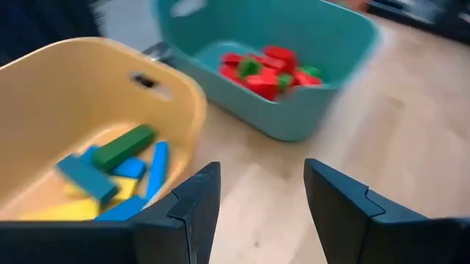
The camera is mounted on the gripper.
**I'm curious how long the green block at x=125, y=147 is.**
7.4 cm

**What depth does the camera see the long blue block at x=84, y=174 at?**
25.4 cm

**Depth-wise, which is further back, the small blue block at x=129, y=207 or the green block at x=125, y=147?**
the green block

